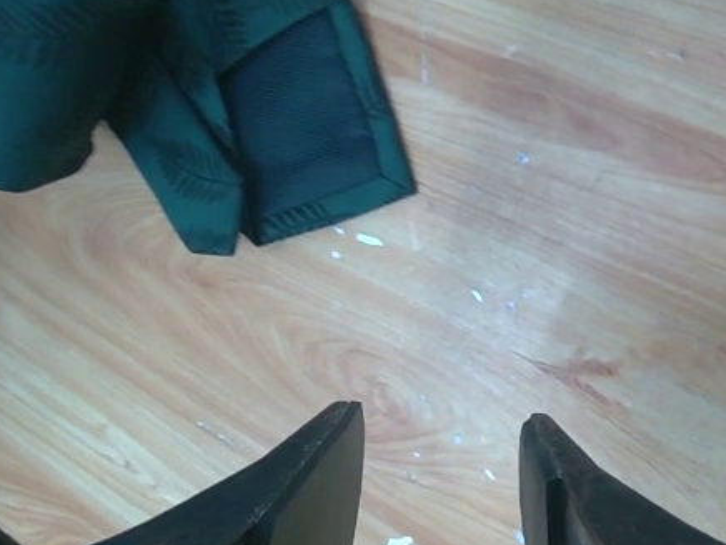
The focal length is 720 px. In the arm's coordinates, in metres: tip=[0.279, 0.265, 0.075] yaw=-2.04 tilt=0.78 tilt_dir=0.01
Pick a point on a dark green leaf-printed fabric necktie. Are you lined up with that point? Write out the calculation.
Dark green leaf-printed fabric necktie: pixel (165, 37)
Where the gripper would land, going straight down: (534, 358)
Offset right in the picture ≈ -0.119 m
Offset up in the picture ≈ 0.095 m
Picture right, in the arm's axes = (cos(yaw), sin(yaw)) = (cos(-2.04), sin(-2.04)) = (-0.452, -0.892)
Picture up, in the arm's axes = (-sin(yaw), cos(yaw)) = (0.892, -0.452)
Move = offset right · picture right + offset up · picture up = -0.119 · (-0.452, -0.892) + 0.095 · (0.892, -0.452) = (0.139, 0.063) m
Goal = tip + move = (0.279, 0.265) + (0.139, 0.063) = (0.418, 0.328) m
Distance to move = √(0.139² + 0.063²) = 0.153 m
Lined up (within 0.02 m)? 0.153 ≥ 0.02, so no
